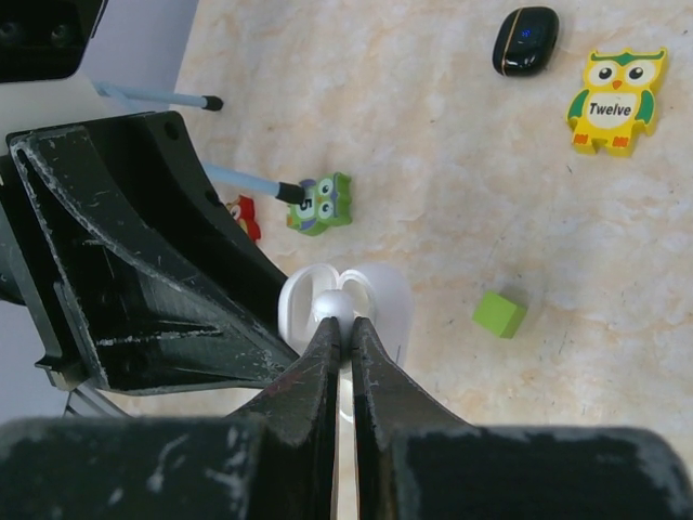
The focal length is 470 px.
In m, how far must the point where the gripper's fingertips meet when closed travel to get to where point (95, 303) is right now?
0.098

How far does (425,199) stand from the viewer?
0.404m

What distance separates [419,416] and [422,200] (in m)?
0.342

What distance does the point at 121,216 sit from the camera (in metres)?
0.165

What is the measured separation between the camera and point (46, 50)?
0.553 ft

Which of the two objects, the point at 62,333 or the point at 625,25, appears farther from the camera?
the point at 625,25

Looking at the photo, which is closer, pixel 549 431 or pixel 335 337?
pixel 549 431

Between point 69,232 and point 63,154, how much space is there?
2.7 cm

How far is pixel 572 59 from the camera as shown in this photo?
0.347 meters

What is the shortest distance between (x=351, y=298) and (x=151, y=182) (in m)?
0.101

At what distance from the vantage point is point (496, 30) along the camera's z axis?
391mm

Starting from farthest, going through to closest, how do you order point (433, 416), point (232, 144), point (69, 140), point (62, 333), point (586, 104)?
point (232, 144) > point (586, 104) > point (62, 333) > point (69, 140) > point (433, 416)

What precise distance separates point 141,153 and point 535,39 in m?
0.297

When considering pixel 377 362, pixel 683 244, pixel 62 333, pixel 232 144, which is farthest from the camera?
pixel 232 144

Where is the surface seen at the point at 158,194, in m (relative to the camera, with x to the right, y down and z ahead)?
(-0.077, -0.027, 0.195)

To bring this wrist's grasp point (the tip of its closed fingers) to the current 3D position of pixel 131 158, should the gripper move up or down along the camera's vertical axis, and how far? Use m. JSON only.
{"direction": "up", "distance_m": 0.062}

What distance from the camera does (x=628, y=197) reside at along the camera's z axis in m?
0.306

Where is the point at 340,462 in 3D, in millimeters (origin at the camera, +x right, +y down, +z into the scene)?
(-1, 44, 102)

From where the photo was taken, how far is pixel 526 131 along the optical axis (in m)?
0.358

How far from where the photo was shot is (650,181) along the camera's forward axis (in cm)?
29.9

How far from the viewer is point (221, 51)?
0.644 metres

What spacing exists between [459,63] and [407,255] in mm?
174

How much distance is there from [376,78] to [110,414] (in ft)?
1.821

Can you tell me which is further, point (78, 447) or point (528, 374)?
point (528, 374)

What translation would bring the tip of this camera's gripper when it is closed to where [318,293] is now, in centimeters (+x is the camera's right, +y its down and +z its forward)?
(-1.1, -1.0, 1.9)

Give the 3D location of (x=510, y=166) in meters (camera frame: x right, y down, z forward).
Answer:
(0.128, -0.073, 0.361)

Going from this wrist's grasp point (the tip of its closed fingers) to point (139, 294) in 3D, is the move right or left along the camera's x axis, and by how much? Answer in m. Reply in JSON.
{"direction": "left", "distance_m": 0.079}
